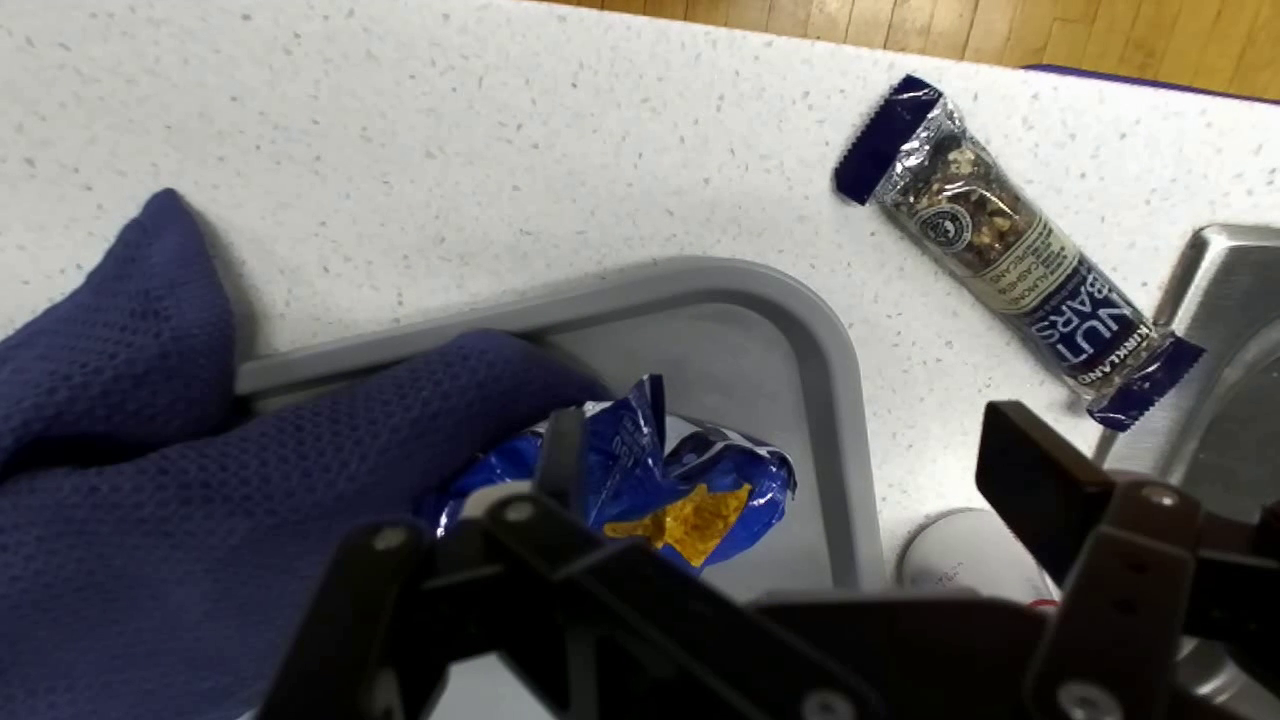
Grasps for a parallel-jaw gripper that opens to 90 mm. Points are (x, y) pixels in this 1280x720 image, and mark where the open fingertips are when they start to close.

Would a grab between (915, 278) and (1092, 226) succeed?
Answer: Yes

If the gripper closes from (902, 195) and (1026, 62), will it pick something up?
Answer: No

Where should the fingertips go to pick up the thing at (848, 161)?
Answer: [[955, 320], [1073, 202]]

